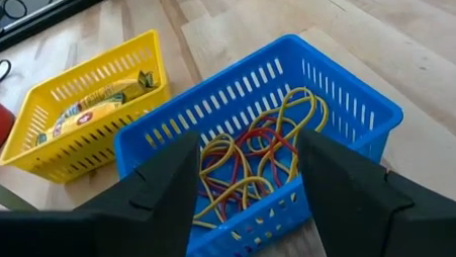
* **range to the blue basket at (x=219, y=106) from gripper tips:** 14.6 cm.
* **the yellow basket at (x=78, y=151) z distance from camera:** 28.1 cm.
* **the yellow basket at (x=78, y=151) left/right of gripper:** Left.
